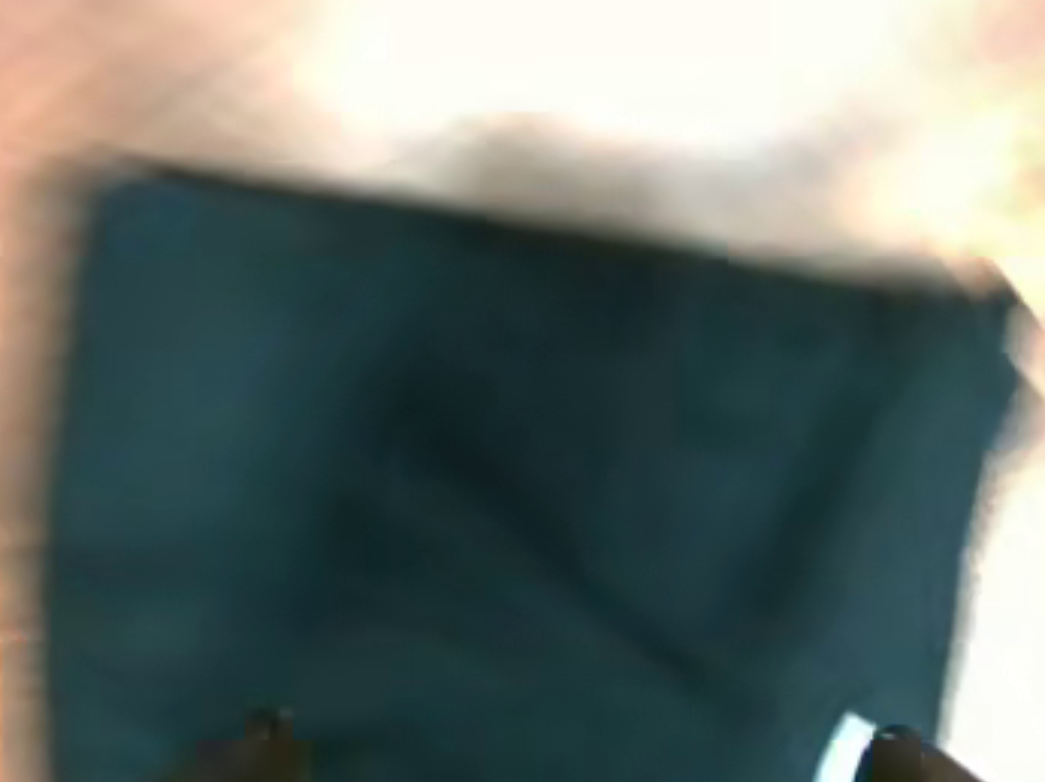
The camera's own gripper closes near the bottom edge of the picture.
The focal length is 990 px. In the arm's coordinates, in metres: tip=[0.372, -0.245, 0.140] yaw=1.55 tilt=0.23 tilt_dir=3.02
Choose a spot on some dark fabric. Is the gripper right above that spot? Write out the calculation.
Dark fabric: pixel (511, 493)
Spot straight below the gripper: (568, 416)
Offset right in the image ~ -0.014 m
Offset up in the image ~ -0.019 m
Image right, in the arm's axes = (cos(yaw), sin(yaw)) = (cos(1.55), sin(1.55)) = (0.021, 1.000)
Image up, in the arm's axes = (-sin(yaw), cos(yaw)) = (-1.000, 0.021)
Move = offset right * image right + offset up * image up = -0.014 * (0.021, 1.000) + (-0.019) * (-1.000, 0.021) = (0.019, -0.014) m
Goal = tip + move = (0.372, -0.245) + (0.019, -0.014) = (0.391, -0.259) m
Distance to move = sqrt(0.019**2 + (-0.014)**2) = 0.024 m
Lined up (within 0.02 m)? 0.024 >= 0.02, so no
